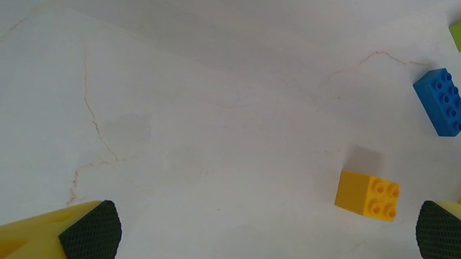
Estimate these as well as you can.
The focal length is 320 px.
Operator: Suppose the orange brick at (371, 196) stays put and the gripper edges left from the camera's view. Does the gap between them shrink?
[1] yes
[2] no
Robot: [2]
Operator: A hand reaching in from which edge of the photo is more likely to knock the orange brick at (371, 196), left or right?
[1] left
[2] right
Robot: [2]
